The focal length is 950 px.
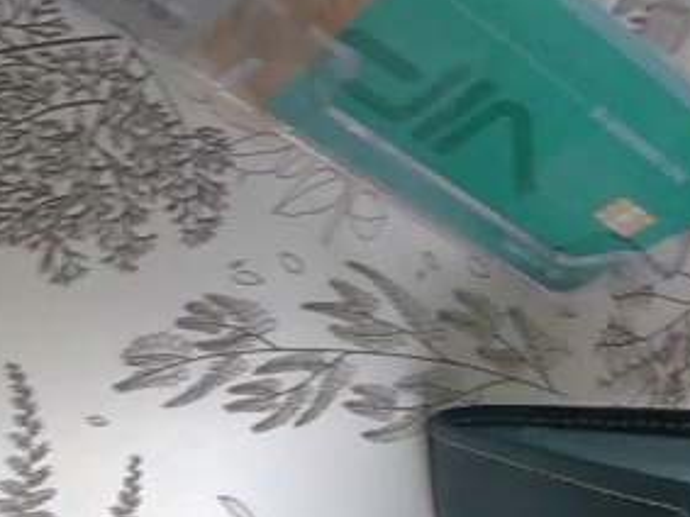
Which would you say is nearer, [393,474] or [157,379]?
[157,379]

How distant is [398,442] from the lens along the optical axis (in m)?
0.201

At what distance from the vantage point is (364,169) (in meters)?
0.195

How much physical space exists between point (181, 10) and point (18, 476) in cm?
8.6

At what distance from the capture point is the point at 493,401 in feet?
0.706

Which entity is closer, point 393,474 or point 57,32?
point 57,32

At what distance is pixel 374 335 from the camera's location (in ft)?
0.651

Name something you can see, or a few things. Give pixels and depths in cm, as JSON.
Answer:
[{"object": "teal card", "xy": [527, 118], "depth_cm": 18.1}]

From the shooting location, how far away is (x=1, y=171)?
158 millimetres

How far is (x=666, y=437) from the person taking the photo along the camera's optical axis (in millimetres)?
170

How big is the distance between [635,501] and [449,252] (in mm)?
76

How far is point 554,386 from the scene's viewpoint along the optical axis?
226 mm

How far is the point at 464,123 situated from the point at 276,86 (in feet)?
0.119

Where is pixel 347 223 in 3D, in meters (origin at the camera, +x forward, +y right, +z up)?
(0.196, 0.000, 0.007)

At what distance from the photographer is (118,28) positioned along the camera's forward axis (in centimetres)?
17.1

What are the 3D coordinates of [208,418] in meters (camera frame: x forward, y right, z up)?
(0.177, -0.026, -0.030)

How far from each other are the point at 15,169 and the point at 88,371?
38 millimetres

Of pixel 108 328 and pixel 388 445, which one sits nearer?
pixel 108 328
